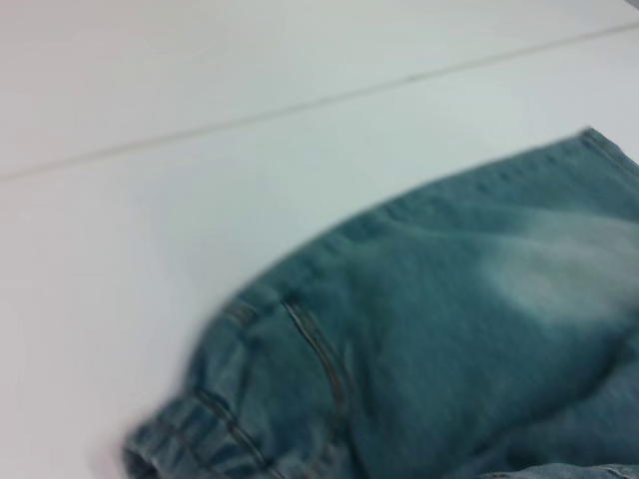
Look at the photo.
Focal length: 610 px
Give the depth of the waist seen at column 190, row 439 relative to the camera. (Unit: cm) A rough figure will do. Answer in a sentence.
I'd estimate 28 cm.

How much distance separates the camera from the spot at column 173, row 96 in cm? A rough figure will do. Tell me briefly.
Roughly 47 cm from the viewpoint.

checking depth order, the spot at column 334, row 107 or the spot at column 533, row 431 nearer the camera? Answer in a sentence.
The spot at column 533, row 431 is nearer the lens.

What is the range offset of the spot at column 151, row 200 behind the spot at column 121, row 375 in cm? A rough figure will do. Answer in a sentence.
Depth difference is 9 cm.

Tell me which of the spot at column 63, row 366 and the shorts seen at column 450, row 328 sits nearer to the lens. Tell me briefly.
Looks like the spot at column 63, row 366.

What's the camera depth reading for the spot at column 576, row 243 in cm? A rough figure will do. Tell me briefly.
Approximately 45 cm.

